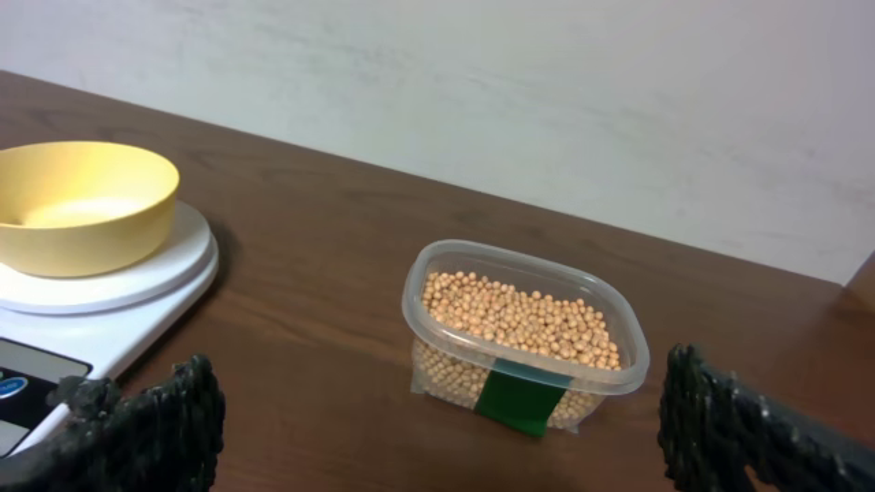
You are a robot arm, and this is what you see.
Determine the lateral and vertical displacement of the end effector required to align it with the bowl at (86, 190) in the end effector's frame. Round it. Left: 10 inches; down: 1 inch.
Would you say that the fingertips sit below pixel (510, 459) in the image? No.
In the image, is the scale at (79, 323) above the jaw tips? Yes.
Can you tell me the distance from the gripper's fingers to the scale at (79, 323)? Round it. 11 inches.
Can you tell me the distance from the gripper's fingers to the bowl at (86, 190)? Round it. 14 inches.
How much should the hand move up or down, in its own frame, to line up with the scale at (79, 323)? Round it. Down: 3 inches.
